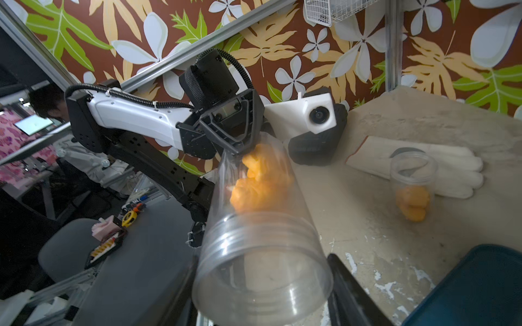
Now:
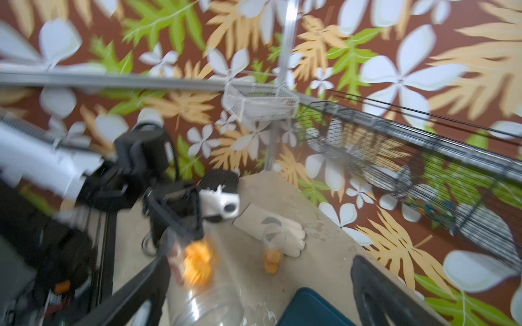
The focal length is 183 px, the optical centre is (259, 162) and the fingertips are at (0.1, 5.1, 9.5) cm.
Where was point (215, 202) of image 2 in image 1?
[294, 114]
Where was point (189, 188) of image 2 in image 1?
[241, 95]
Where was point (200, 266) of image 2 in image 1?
[250, 185]
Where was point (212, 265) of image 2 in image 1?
[273, 186]
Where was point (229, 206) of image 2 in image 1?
[317, 114]
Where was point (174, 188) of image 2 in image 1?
[228, 102]
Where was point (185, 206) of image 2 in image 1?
[239, 120]
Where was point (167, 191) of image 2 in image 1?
[219, 106]
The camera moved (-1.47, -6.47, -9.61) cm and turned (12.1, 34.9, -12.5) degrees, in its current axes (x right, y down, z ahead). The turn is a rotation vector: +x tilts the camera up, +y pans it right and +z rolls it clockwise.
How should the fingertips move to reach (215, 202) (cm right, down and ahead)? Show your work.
In image 1: (294, 114)
Lens distortion: small, but non-square pixels can throw off triangulation
Estimated depth ≈ 31.1 cm
Right of the camera ≈ -7.5 cm
Down from the camera ≈ 6.4 cm
From the fingertips = (right, down, depth) − fingertips = (-7.5, 6.4, 31.1) − (0.1, 5.1, 9.5) = (-7.6, 1.3, 21.6) cm
Would closing now pinch that exact spot? no
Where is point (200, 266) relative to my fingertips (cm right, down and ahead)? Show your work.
In image 1: (250, 185)
Lens distortion: small
Corrected for the turn = (250, 185) rotated by (-12.1, -34.9, 12.5) degrees = (100, 221)
Disparity in x = 100 − 200 = -100 px
Pixels from centre = 100 − 259 = -159 px
Depth = (focal length × move right − pixels from centre × move ahead) ÷ disparity = (183 × (-1.47) − (-159) × (-9.61)) ÷ (-100) = (-269.01 − 1527.99) ÷ (-100) = -1797 ÷ (-100) = 18.0 cm
Right of the camera ≈ -5.8 cm
Down from the camera ≈ 9.6 cm
From the fingertips = (right, down, depth) − fingertips = (-5.8, 9.6, 18.0) − (0.1, 5.1, 9.5) = (-5.9, 4.5, 8.5) cm
Would closing now pinch that exact spot? no
